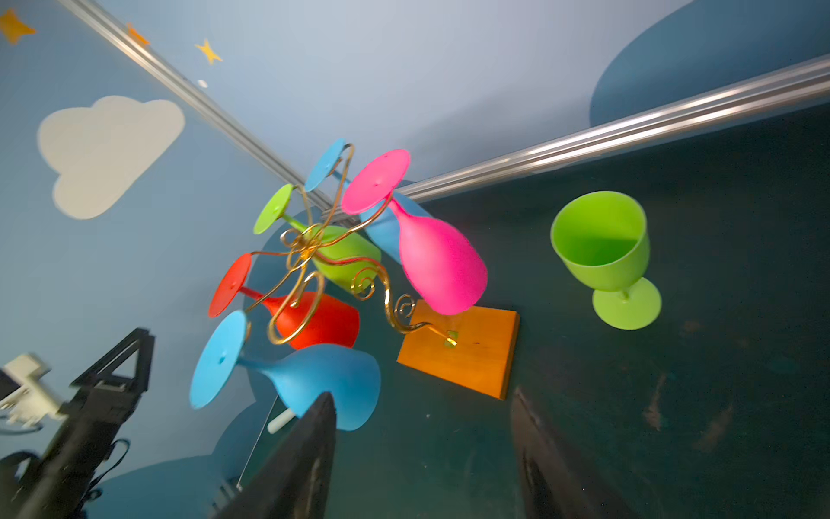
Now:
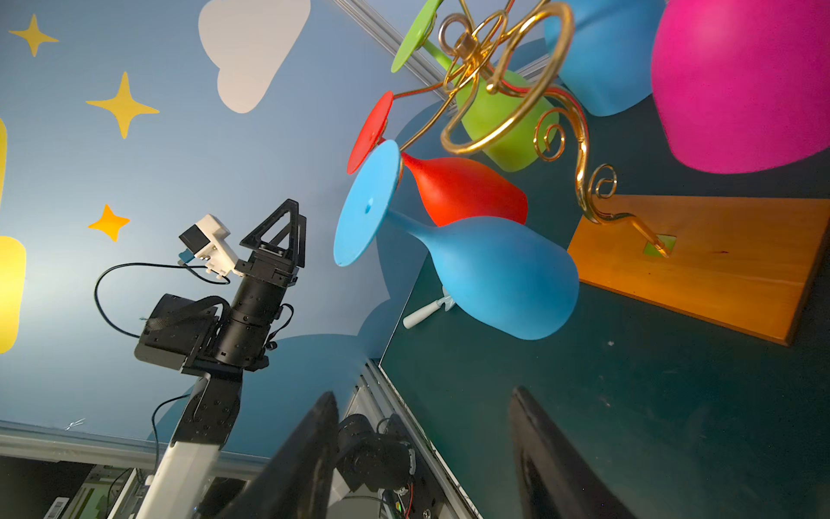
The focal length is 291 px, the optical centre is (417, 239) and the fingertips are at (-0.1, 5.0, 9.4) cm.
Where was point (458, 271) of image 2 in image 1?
[295, 391]
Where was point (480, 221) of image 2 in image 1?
[313, 349]
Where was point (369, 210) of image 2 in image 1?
[222, 361]
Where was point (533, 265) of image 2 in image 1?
[347, 378]
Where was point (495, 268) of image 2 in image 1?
[319, 386]
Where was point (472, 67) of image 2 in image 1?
[306, 254]
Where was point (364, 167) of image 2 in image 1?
[221, 322]
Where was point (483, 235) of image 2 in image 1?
[313, 362]
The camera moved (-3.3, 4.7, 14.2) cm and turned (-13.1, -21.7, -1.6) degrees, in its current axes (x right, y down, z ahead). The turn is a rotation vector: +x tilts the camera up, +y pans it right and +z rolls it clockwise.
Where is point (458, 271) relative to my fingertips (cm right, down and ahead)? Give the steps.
Match in image 1: (295, 391)
Lens distortion: small
Corrected for the turn = (295, 391) rotated by (13.1, 21.7, 1.6) degrees = (414, 304)
Disparity in x = 414 - 458 = -44 px
Pixels from centre = 414 - 417 = -3 px
Depth = (focal length * move right - pixels from centre * move ahead) / disparity = (291 * (-3.3) - (-3) * 14.2) / (-44) = (-960.3 - (-42.6)) / (-44) = -917.7 / (-44) = 20.9 cm
Right of the camera = (x - centre x) * depth / focal length = (458 - 417) * 20.9 / 291 = 2.9 cm
Down from the camera = (y - centre y) * depth / focal length = (271 - 239) * 20.9 / 291 = 2.3 cm
From the fingertips = (right, down, depth) - fingertips = (2.9, 2.3, 20.9) - (-0.1, 5.0, 9.4) = (3.0, -2.7, 11.5) cm
Is that point where the fingertips would close? no
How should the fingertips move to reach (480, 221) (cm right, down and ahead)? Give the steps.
Match in image 1: (313, 349)
Lens distortion: small
Corrected for the turn = (313, 349) rotated by (13.1, 21.7, 1.6) degrees = (428, 272)
Disparity in x = 428 - 480 = -52 px
Pixels from centre = 428 - 417 = 11 px
Depth = (focal length * move right - pixels from centre * move ahead) / disparity = (291 * (-3.3) - 11 * 14.2) / (-52) = (-960.3 - 156.2) / (-52) = -1116.5 / (-52) = 21.5 cm
Right of the camera = (x - centre x) * depth / focal length = (480 - 417) * 21.5 / 291 = 4.7 cm
Down from the camera = (y - centre y) * depth / focal length = (221 - 239) * 21.5 / 291 = -1.3 cm
From the fingertips = (right, down, depth) - fingertips = (4.7, -1.3, 21.5) - (-0.1, 5.0, 9.4) = (4.8, -6.3, 12.1) cm
Is that point where the fingertips would close? no
